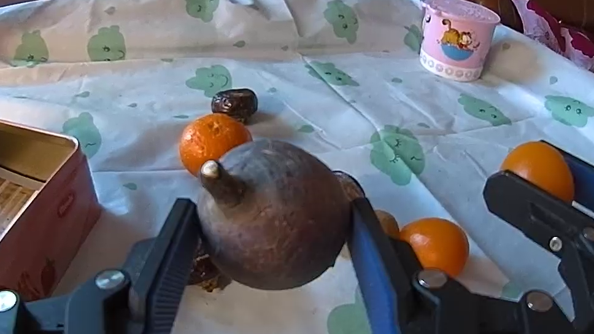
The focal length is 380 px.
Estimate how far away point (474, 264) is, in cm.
17.7
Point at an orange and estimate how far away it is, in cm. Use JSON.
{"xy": [537, 171], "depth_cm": 11.8}
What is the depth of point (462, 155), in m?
0.274
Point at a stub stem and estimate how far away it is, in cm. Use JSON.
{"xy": [277, 220], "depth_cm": 9.6}
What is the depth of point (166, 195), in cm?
21.7
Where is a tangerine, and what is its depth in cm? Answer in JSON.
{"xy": [213, 143], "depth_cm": 22.0}
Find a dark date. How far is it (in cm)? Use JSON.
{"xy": [235, 105], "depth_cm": 28.5}
